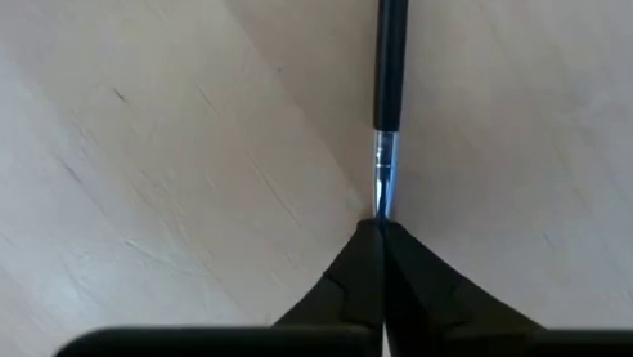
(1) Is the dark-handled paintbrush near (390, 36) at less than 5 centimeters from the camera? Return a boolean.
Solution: false
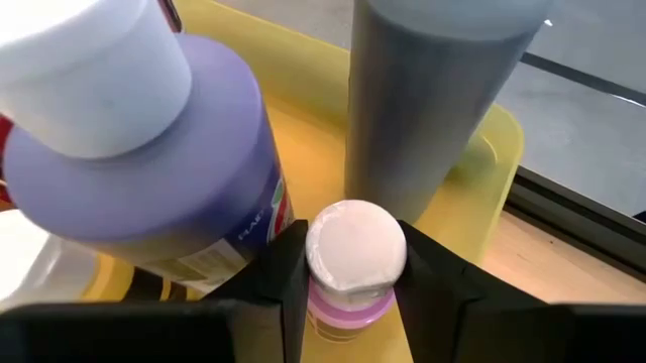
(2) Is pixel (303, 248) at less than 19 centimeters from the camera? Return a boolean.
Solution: true
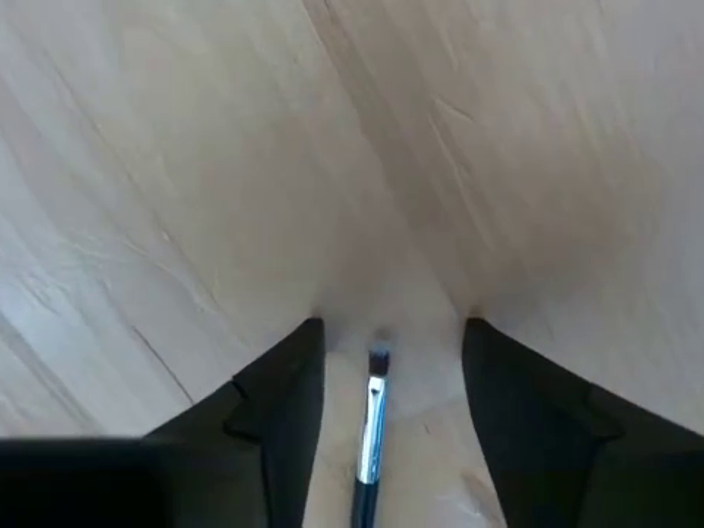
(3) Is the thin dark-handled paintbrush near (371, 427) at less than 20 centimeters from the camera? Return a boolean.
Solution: true
